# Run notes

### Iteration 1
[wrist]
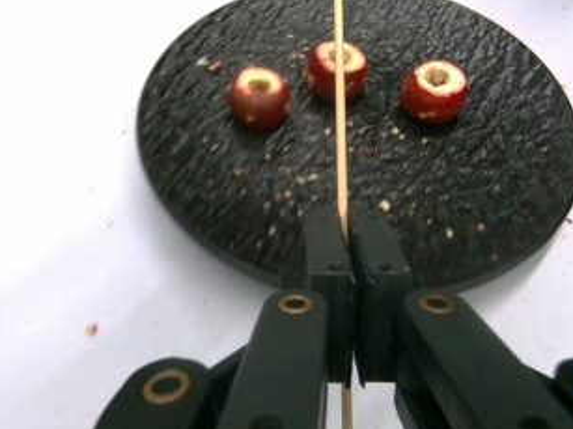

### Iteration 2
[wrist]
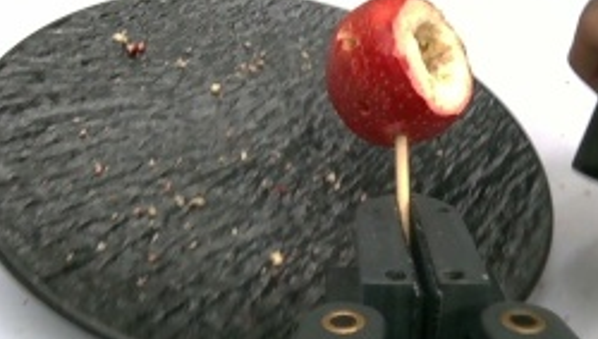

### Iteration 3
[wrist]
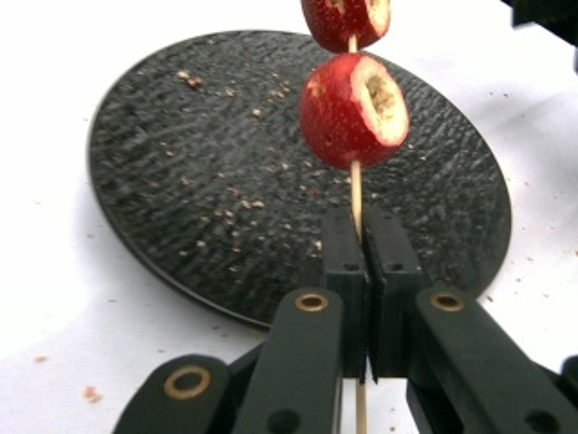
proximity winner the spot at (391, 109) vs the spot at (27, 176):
spot at (391, 109)
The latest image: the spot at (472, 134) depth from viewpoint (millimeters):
230
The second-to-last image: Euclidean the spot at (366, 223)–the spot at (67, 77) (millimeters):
154
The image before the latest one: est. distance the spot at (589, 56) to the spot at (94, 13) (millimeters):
193
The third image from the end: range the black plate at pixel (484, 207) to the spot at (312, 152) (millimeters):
81
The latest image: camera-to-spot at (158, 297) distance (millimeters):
159
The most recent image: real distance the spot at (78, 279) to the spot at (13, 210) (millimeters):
45
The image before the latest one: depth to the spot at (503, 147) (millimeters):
219
